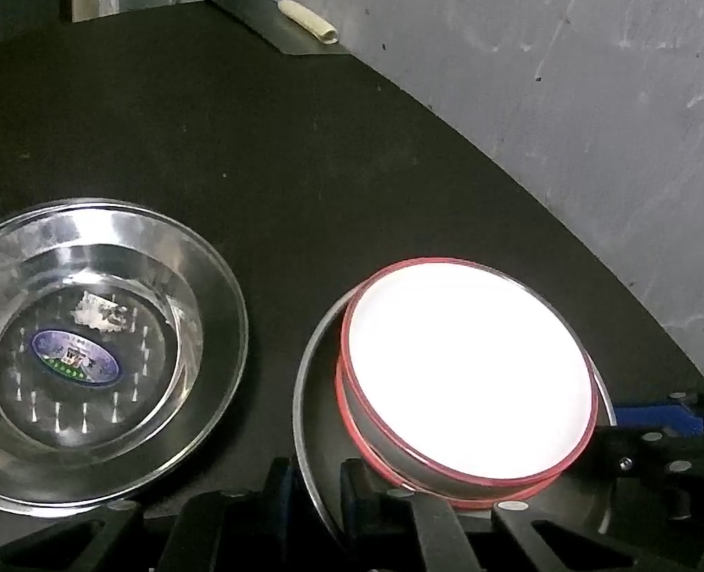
How far does pixel column 15, row 423 lie from the point of view of this shot?
Answer:
Around 18.6 cm.
Pixel column 105, row 240 and pixel column 41, row 40: distance?
Answer:
Best guess: 34.2 cm.
please estimate depth for pixel column 105, row 240
Answer:
That's 24.5 cm.
How far apart, point to point, are pixel column 15, row 423 and pixel column 197, row 171?
Answer:
They're about 20.5 cm apart.
Compute the depth of pixel column 197, row 171 in camera coordinates.
Answer:
I'd estimate 33.3 cm.
Range to pixel column 345, row 432?
Answer:
I'd estimate 15.6 cm.
Along the viewing direction, how far away is pixel column 457, row 13?
Answer:
It's roughly 41.1 cm from the lens.
Check whether the distance from the camera to pixel column 41, row 40 exceeds 20 cm.
Answer:
yes
